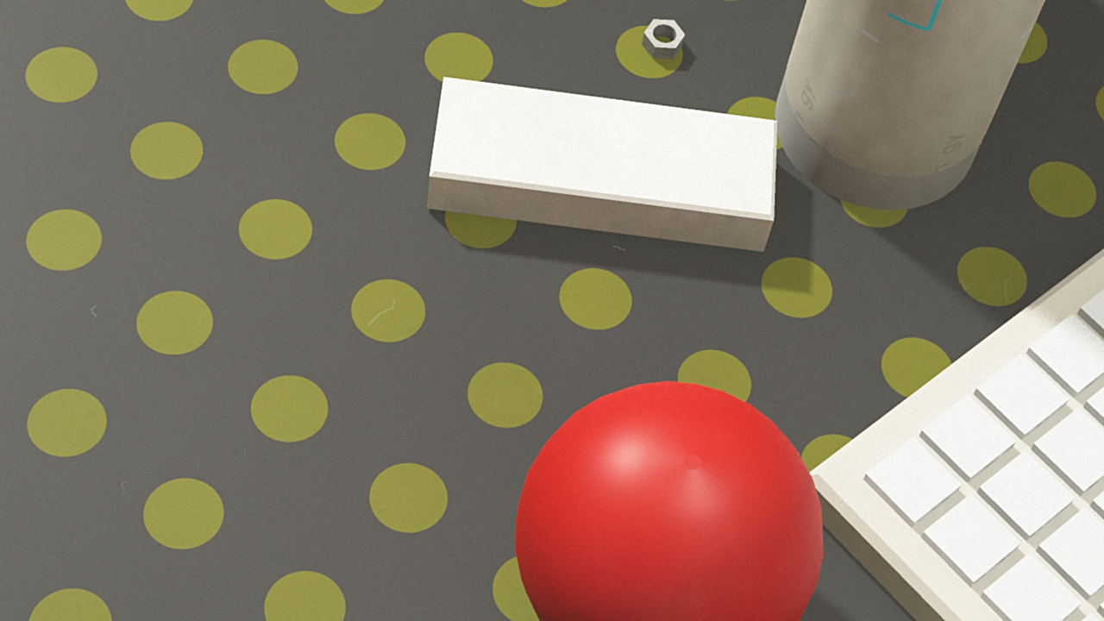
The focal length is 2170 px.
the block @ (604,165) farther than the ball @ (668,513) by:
11 centimeters.
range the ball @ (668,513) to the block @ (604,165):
13 centimeters.
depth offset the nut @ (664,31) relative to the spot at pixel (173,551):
9 centimeters.
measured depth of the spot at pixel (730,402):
46 centimeters.
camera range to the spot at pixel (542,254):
55 centimeters.
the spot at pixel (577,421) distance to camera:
46 centimeters.
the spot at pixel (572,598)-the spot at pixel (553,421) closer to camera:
The spot at pixel (572,598).
